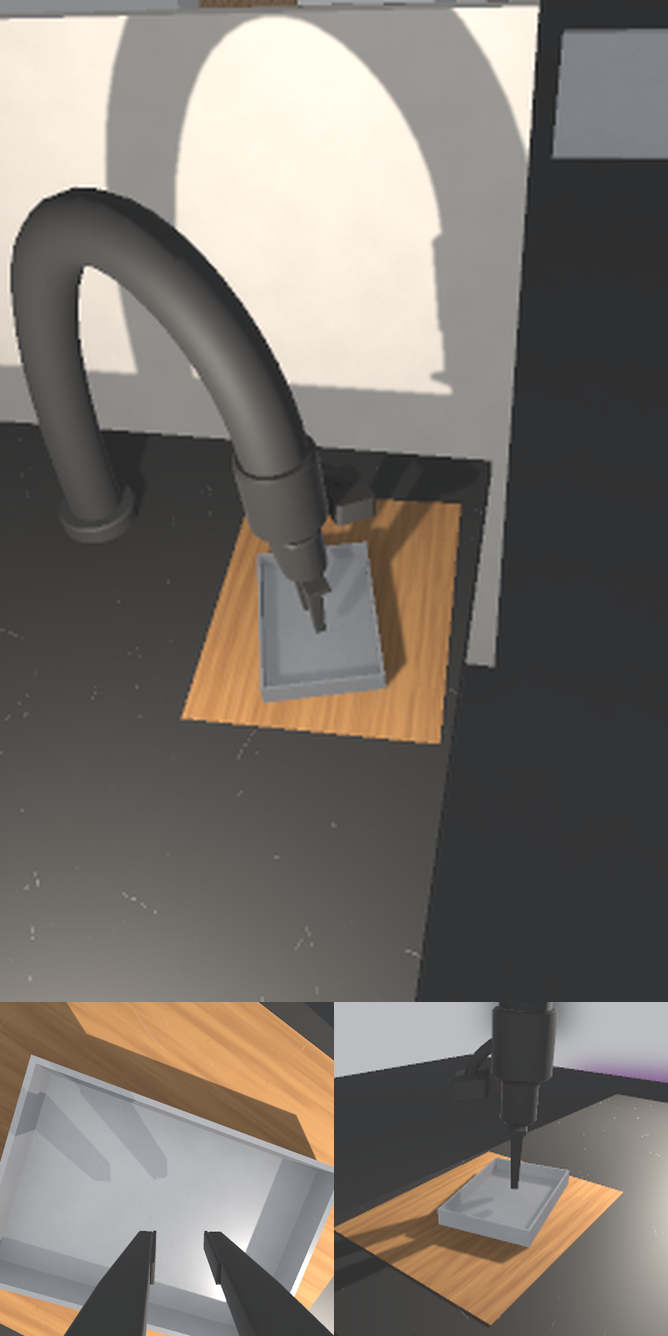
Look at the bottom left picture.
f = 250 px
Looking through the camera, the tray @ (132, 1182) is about 0.15 meters away.
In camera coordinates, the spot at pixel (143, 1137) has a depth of 0.14 meters.
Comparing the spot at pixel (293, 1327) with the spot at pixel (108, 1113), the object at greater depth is the spot at pixel (108, 1113).
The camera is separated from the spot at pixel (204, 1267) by 0.15 meters.
